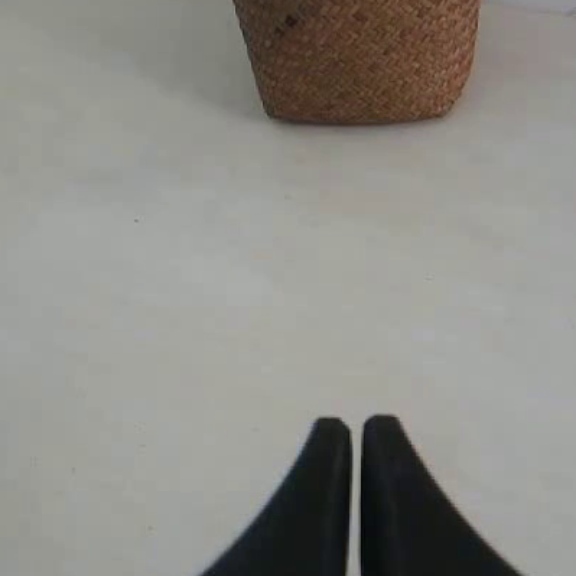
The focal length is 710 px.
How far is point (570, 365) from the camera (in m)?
0.428
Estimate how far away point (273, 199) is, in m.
0.551
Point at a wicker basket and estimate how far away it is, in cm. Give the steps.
Pixel: (354, 39)
Edge pixels: (246, 41), (474, 41)
Apparent span = 474 - 246 = 228 px
True span ≈ 18.1 cm
Distance = focal length × true span / apparent span = 710 × 18.1 / 228 = 56.4 cm
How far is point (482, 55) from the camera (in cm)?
65.9
